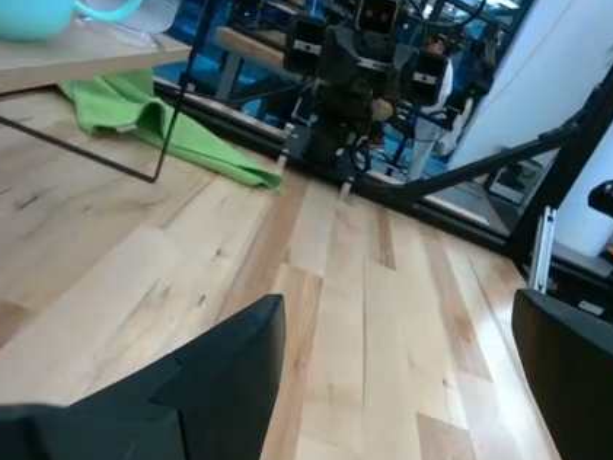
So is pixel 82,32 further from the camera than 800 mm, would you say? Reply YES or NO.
NO.
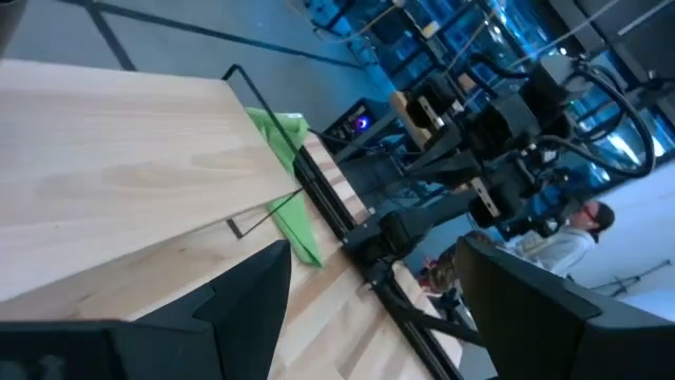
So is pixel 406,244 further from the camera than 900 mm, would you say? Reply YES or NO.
NO.
